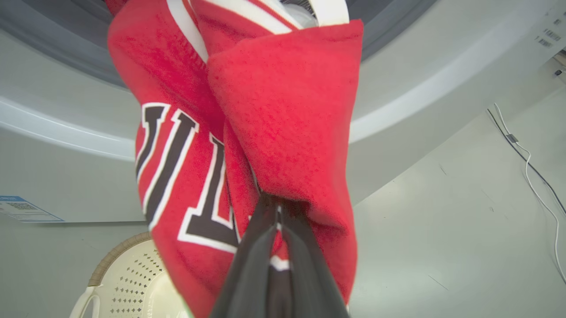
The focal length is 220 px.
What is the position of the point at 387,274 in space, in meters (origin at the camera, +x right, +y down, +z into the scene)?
(0.228, 0.257, 0.467)

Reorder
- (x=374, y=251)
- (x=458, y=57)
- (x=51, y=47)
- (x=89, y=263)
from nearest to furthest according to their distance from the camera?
(x=51, y=47) → (x=458, y=57) → (x=89, y=263) → (x=374, y=251)

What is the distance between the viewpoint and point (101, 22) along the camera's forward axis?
0.519 feet

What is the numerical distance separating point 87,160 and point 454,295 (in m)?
0.733

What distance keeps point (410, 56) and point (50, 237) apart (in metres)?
0.535

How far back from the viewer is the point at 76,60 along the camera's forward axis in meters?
0.138

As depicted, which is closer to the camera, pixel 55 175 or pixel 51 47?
pixel 51 47

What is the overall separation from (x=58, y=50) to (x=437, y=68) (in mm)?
282

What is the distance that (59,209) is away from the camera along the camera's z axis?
254mm

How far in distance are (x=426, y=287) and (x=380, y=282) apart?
0.130 m

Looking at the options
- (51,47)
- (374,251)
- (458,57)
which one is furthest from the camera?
(374,251)

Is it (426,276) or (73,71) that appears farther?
(426,276)

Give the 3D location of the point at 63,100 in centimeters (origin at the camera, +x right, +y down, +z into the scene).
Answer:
(-16.9, -4.4, 15.4)

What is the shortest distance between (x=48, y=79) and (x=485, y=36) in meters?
0.322

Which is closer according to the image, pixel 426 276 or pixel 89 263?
pixel 89 263

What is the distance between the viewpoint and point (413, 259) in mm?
512

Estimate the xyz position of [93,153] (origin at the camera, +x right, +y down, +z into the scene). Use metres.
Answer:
(-0.171, -0.004, 0.187)

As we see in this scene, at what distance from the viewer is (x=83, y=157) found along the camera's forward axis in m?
0.187

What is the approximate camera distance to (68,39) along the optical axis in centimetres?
13.7

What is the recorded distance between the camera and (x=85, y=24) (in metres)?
0.151

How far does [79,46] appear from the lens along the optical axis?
140mm

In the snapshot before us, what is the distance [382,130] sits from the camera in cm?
23.7

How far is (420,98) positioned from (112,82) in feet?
0.868
